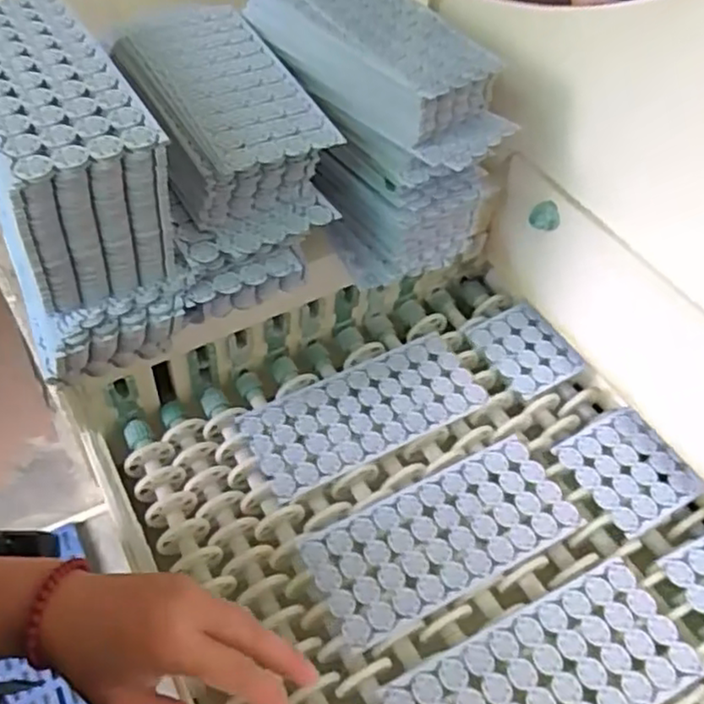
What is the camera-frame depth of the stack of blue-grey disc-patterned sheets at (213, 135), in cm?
50.2
